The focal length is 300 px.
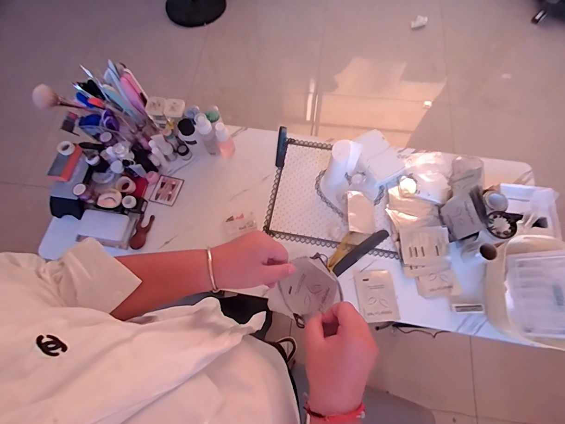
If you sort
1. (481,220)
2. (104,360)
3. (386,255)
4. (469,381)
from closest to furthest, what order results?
1. (104,360)
2. (481,220)
3. (386,255)
4. (469,381)

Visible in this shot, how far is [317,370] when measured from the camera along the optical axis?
352mm

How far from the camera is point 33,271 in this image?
35.9 centimetres

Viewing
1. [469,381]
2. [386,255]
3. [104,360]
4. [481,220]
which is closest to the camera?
[104,360]

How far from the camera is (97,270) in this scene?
0.350 metres

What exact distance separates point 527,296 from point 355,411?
0.478 meters

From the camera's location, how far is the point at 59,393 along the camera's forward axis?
0.624 ft

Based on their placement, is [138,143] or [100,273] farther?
[138,143]

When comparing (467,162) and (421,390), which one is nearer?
(467,162)

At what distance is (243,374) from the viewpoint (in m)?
0.357

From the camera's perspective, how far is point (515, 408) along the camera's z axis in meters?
1.586

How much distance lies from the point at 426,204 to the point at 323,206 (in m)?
0.248

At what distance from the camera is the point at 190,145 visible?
783mm

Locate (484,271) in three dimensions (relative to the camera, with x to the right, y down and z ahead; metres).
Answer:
(0.443, 0.132, 0.649)

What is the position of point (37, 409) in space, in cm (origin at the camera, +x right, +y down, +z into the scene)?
(-14.6, 11.8, 17.7)

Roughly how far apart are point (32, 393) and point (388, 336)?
1.355 metres

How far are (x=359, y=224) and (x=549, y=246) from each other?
371 millimetres

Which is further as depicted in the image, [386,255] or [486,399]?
[486,399]

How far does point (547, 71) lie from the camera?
6.699ft

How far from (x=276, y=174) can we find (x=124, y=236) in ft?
1.352

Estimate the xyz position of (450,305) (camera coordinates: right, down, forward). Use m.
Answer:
(0.366, 0.203, 0.642)

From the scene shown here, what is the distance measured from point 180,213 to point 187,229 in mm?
52

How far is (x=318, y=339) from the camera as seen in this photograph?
0.375 metres
